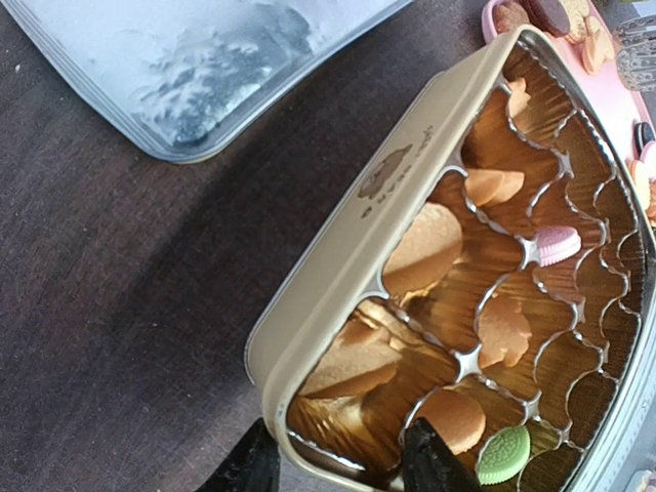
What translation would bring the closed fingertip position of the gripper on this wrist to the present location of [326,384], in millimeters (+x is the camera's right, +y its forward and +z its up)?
(-4, 5, 15)

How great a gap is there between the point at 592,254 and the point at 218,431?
0.19 meters

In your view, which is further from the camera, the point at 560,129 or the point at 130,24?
the point at 560,129

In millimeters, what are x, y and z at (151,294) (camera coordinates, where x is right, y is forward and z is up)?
(-66, 111, -14)

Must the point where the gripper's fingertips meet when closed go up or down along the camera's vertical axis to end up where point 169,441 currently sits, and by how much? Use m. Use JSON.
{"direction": "down", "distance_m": 0.020}

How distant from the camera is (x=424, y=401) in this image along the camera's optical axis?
0.10 meters

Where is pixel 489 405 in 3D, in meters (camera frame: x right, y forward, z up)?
(0.056, 0.111, -0.055)

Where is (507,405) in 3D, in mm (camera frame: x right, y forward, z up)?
(63, 109, -55)

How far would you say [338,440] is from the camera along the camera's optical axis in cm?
8.9

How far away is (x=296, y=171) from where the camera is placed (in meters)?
0.13

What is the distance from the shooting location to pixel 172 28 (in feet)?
0.35

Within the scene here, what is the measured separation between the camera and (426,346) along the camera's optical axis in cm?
9.9

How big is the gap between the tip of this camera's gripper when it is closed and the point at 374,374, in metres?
0.02

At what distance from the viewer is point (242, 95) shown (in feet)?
0.39

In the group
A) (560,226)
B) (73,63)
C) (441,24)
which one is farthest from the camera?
(441,24)

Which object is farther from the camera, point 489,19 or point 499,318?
point 489,19

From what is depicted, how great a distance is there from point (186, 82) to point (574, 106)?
166mm

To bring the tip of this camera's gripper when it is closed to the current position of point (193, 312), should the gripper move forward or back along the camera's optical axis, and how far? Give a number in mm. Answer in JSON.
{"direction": "forward", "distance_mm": 23}

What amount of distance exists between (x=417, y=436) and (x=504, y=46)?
129 millimetres

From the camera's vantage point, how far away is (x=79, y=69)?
9.2cm

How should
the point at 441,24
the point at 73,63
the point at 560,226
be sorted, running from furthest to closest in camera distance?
the point at 441,24 > the point at 560,226 > the point at 73,63

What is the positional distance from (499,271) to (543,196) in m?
0.04

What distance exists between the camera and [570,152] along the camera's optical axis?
0.435 ft

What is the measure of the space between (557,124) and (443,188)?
0.08m

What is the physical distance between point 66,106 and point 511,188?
17.1 centimetres

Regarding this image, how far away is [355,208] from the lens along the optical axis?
0.11 m
